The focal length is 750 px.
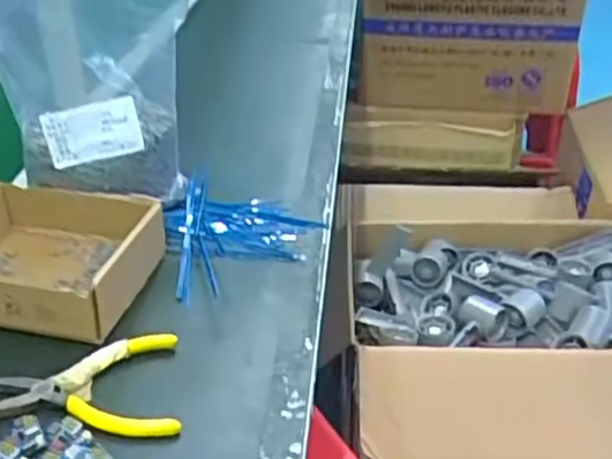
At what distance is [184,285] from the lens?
25.12 inches

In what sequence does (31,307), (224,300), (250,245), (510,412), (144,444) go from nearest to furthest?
(144,444) → (31,307) → (224,300) → (250,245) → (510,412)

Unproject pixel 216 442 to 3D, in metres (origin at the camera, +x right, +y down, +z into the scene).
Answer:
(-0.059, 0.140, 0.491)

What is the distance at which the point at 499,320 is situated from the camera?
1179 millimetres

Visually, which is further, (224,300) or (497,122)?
(497,122)

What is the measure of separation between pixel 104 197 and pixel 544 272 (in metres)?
0.879

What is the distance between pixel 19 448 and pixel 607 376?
0.846m

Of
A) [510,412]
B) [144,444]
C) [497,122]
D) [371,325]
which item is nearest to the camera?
[144,444]

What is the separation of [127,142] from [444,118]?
131.1 cm

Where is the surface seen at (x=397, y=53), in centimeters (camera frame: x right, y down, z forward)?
(21.8, -42.2, 181.5)

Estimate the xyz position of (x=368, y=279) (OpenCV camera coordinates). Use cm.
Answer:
(10.8, 8.8, 131.6)

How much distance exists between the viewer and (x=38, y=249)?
2.227ft

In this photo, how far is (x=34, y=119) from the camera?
655mm

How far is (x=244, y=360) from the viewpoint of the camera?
1.835 feet

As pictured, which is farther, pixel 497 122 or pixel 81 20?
pixel 497 122

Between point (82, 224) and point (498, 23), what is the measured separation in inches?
48.01

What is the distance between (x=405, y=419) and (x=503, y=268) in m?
0.397

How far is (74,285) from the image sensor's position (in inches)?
24.94

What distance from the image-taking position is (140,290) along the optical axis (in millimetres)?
608

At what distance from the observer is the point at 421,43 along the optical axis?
1.763 m

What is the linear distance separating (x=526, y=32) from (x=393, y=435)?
104.2cm

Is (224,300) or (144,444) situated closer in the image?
(144,444)

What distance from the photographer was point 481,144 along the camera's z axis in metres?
1.867
